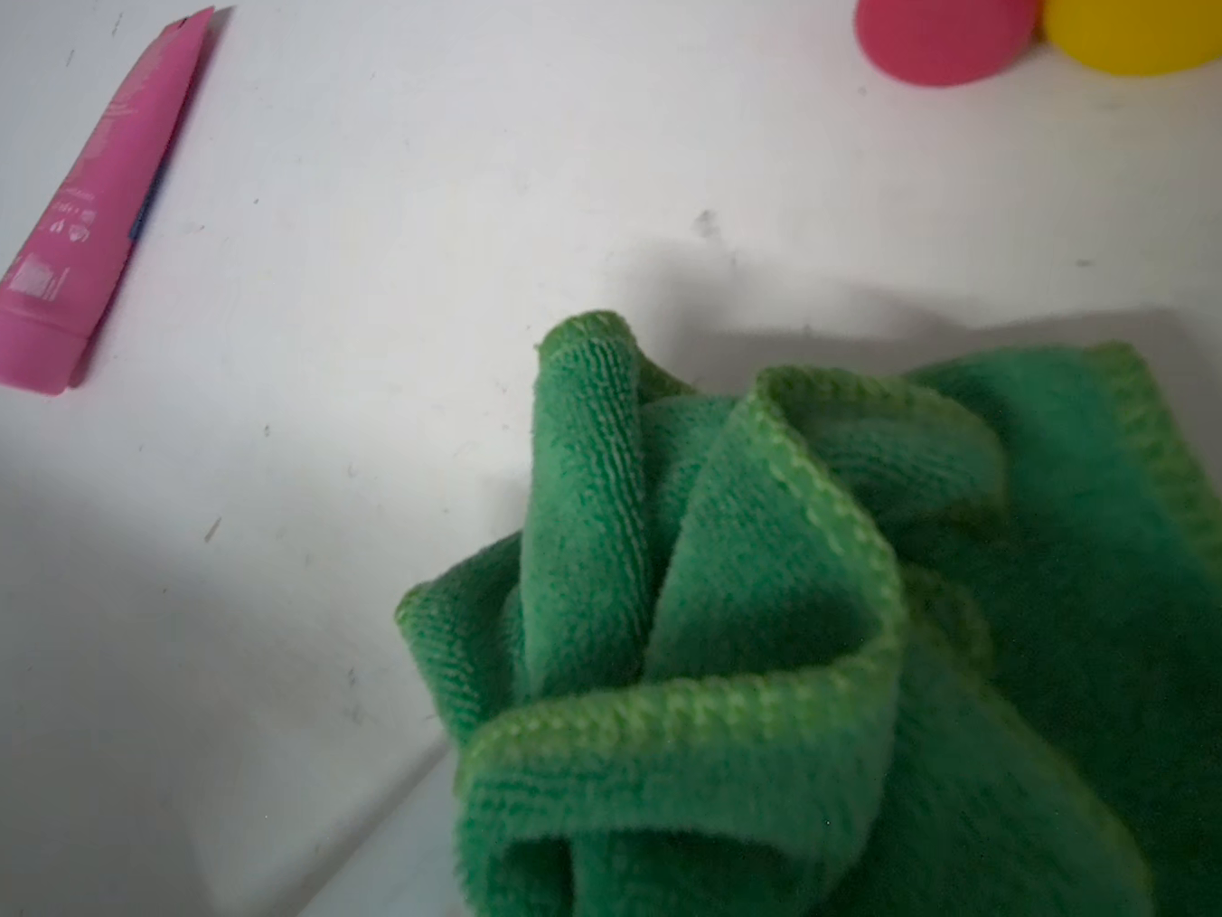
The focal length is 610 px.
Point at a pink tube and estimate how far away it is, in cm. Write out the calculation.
Position in the image: (61, 278)
Edges: (10, 385), (180, 21)
Size in pixels = √((180 − 10)² + (385 − 21)²) = 402 px
Physical size ≈ 12.7 cm
Depth = focal length × physical size ÷ size in pixels = 610 × 12.7 ÷ 402 = 19.3 cm
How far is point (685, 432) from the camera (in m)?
0.075
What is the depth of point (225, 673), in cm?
15.2
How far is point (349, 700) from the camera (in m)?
0.133
